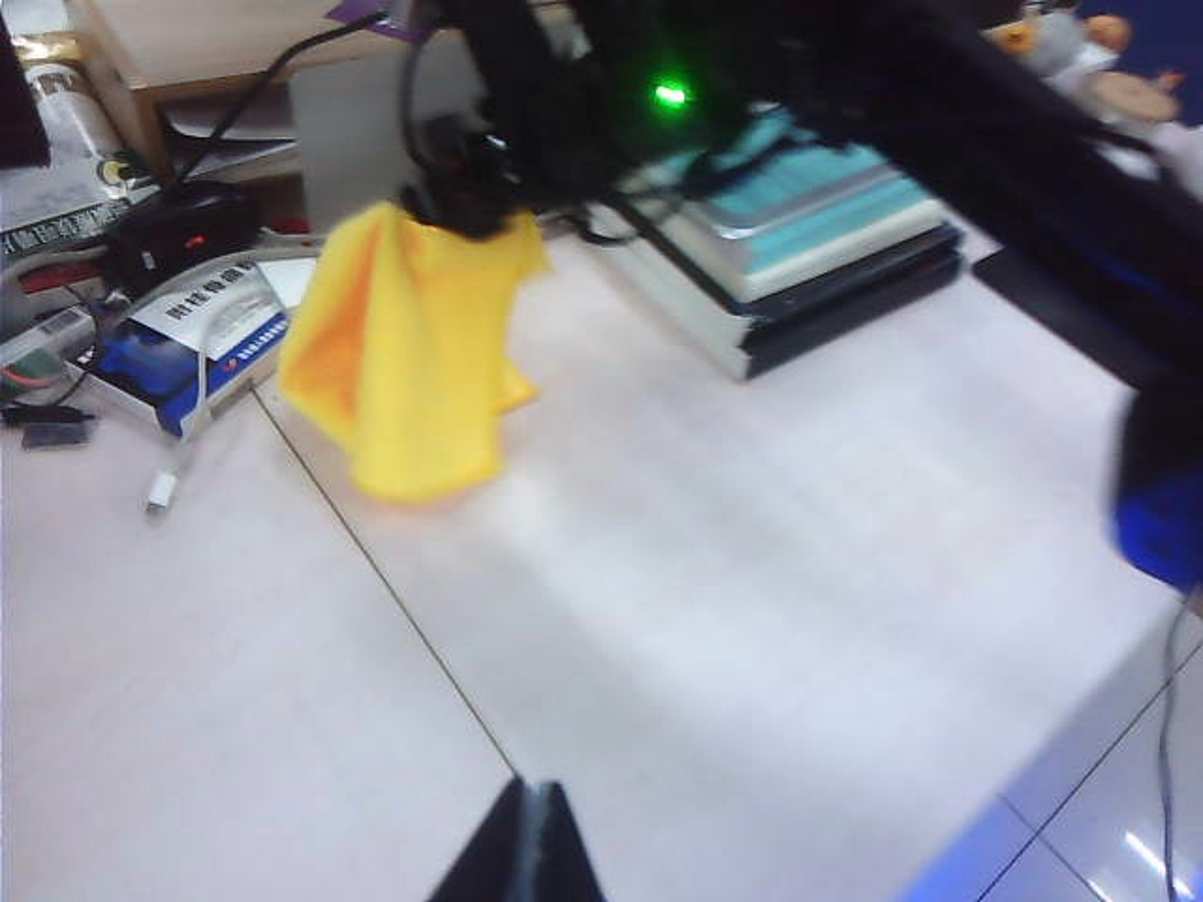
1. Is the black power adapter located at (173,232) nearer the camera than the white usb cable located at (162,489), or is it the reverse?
The white usb cable
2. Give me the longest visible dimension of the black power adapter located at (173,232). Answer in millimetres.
105 millimetres
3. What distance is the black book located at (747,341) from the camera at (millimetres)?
673 millimetres
